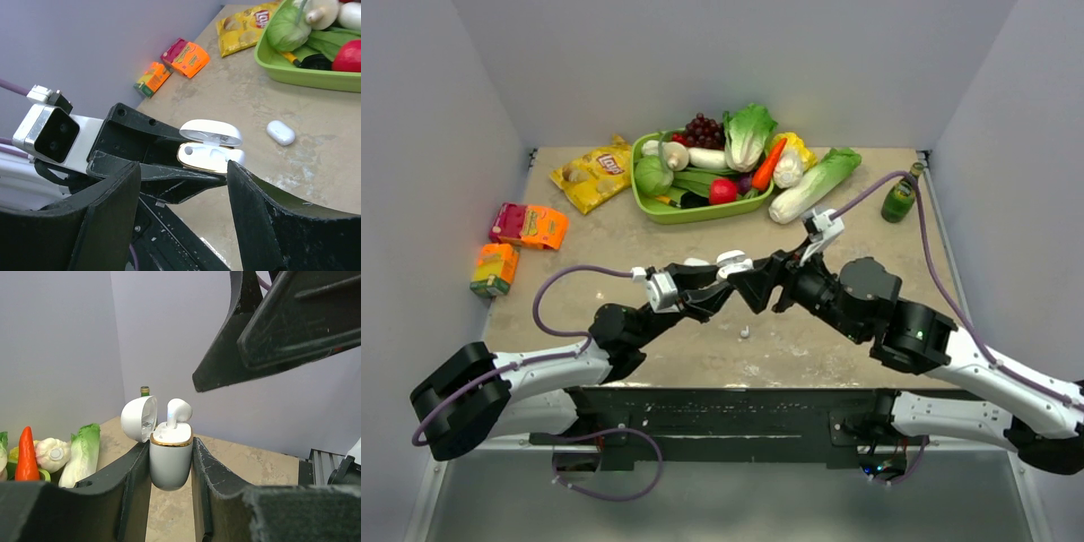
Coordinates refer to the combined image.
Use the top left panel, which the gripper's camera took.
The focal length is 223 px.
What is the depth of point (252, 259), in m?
0.092
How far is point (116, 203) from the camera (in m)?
0.097
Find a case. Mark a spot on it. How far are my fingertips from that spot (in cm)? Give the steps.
Where the fingertips would meet: pixel (182, 165), depth ≈ 14.9 cm
Case: pixel (209, 156), depth ≈ 18.2 cm
Ahead = object depth - fingertip depth = 18.2 - 14.9 = 3.3 cm
Right of the fingertips ≈ 2.2 cm
Down from the fingertips ≈ -0.3 cm
Distance = √(ahead² + right² + down²) = √(3.3² + 2.2² + (-0.3)²) = 4.0 cm
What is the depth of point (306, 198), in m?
0.415
